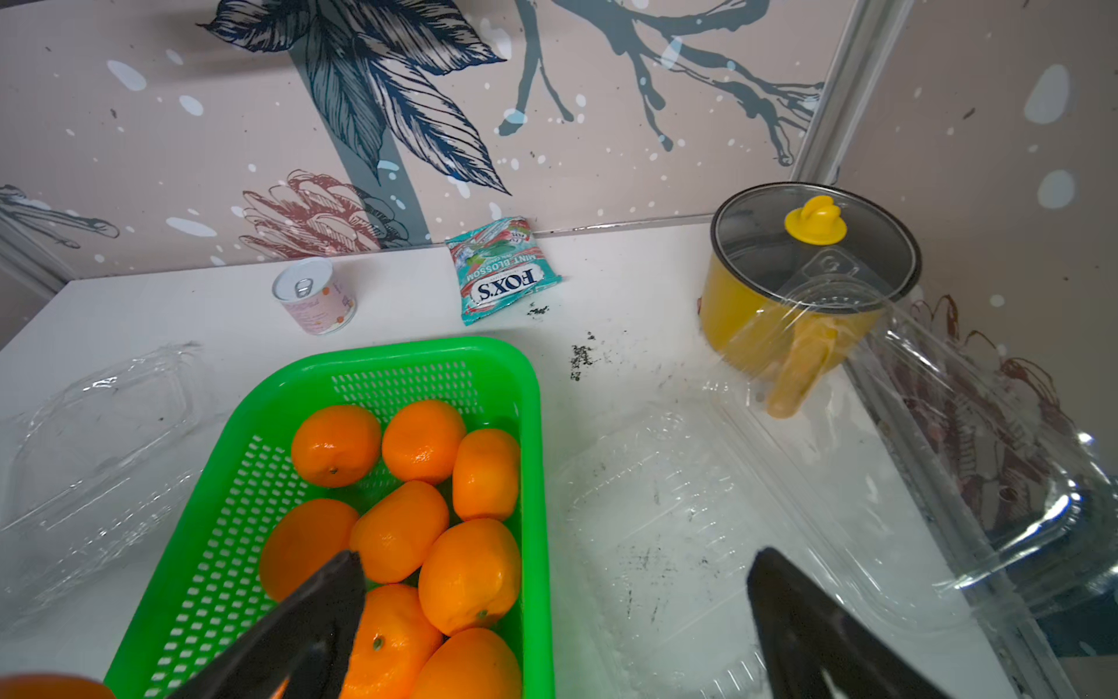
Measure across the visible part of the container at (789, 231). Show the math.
Physical size ≈ 16.8 cm
Opposite edges: (719, 209), (858, 340)
Size in the image = √((858 - 719)² + (340 - 209)²) = 191 px
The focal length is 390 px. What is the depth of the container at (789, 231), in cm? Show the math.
Distance from the camera = focal length × physical size / size in the image = 390 × 16.8 / 191 = 34.3 cm
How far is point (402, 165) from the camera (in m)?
0.559
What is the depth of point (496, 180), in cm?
57.8
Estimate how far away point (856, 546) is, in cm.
32.4
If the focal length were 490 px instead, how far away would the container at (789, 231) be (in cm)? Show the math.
Distance from the camera = focal length × physical size / size in the image = 490 × 16.8 / 191 = 43.1 cm
